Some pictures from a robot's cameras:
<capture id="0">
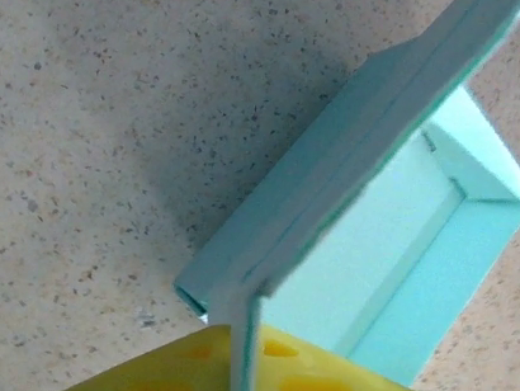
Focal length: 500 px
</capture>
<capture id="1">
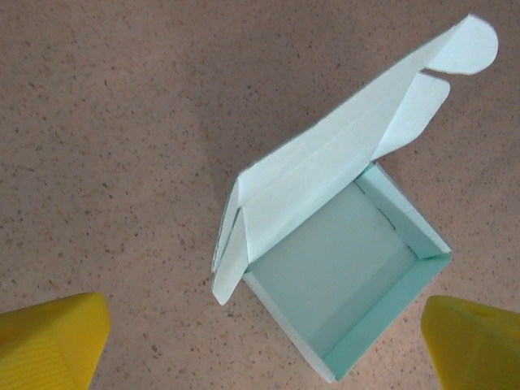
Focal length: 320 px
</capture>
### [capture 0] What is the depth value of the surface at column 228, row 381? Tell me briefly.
Roughly 71 millimeters.

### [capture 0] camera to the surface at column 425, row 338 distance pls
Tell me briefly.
Roughly 238 millimeters from the viewpoint.

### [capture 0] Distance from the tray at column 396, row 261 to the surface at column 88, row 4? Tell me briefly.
201 millimeters

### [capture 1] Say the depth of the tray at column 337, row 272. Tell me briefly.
Somewhere near 288 millimeters.

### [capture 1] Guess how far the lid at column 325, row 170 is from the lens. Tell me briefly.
I'd estimate 201 millimeters.

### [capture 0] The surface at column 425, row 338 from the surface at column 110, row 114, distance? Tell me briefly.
The distance is about 180 millimeters.

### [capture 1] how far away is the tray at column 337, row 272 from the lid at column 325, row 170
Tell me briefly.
Approximately 126 millimeters.

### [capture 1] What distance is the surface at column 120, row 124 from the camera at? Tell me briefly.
292 millimeters, roughly.

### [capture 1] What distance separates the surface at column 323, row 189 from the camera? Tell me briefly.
Estimated at 240 millimeters.

